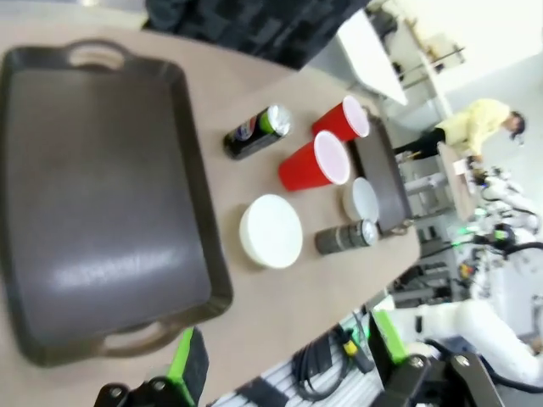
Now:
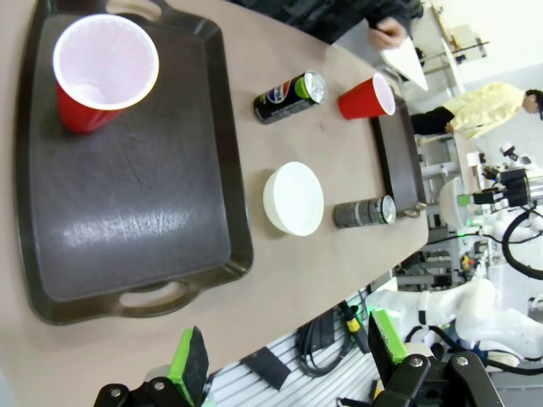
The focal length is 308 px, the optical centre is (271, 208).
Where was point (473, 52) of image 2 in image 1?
[451, 59]
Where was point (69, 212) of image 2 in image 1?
[50, 261]
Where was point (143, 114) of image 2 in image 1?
[114, 162]
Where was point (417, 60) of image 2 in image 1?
[394, 76]
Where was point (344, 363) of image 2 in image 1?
[344, 385]
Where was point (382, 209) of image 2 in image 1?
[362, 233]
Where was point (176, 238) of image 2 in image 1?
[154, 280]
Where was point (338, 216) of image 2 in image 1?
[321, 243]
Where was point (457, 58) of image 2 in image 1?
[436, 68]
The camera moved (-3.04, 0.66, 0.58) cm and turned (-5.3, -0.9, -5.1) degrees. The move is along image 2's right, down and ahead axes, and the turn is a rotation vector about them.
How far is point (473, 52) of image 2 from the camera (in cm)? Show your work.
In image 1: (451, 59)
Lens distortion: too large to triangulate
Estimated depth: about 281.4 cm
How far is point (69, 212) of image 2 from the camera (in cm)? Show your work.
In image 1: (50, 261)
Lens distortion: too large to triangulate
Estimated depth: about 27.2 cm
